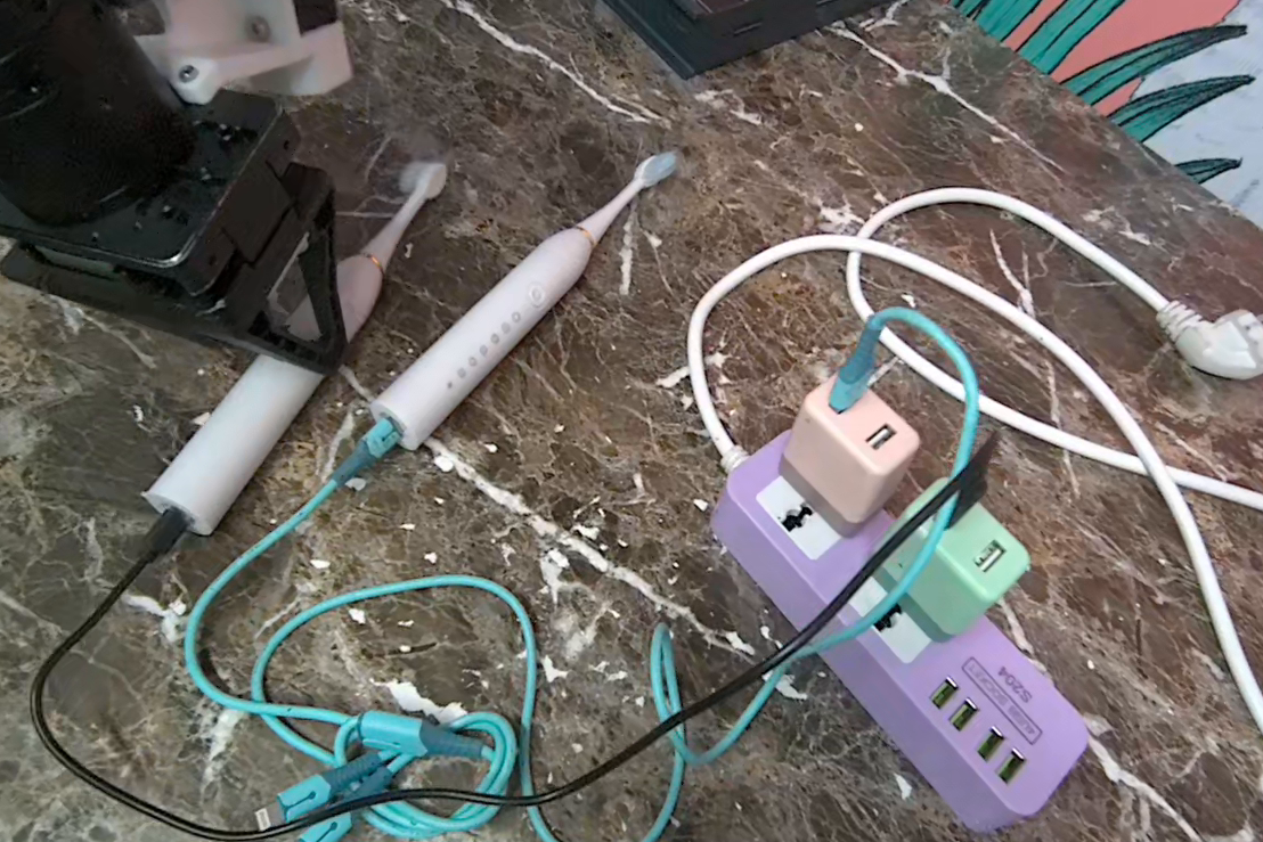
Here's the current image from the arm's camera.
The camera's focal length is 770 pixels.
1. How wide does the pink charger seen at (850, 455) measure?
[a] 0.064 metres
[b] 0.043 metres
[b] 0.043 metres
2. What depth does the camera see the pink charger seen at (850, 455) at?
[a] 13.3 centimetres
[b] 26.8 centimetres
[b] 26.8 centimetres
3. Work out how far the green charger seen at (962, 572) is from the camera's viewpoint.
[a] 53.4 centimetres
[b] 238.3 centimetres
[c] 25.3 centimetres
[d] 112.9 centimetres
[c] 25.3 centimetres
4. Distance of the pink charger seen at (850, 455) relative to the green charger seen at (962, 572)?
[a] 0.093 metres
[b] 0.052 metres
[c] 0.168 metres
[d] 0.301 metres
[b] 0.052 metres
